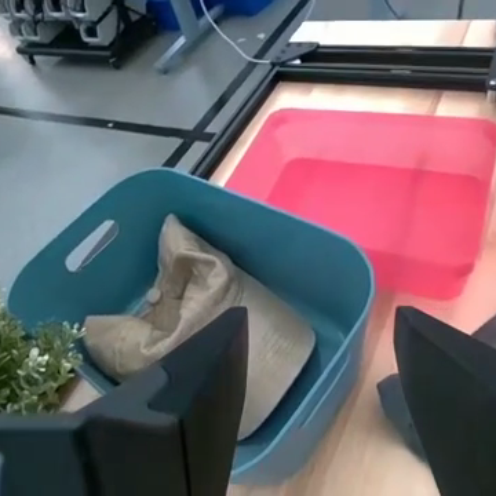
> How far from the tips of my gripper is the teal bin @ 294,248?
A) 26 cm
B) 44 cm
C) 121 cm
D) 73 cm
A) 26 cm
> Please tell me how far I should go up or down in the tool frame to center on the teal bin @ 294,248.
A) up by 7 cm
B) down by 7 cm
B) down by 7 cm
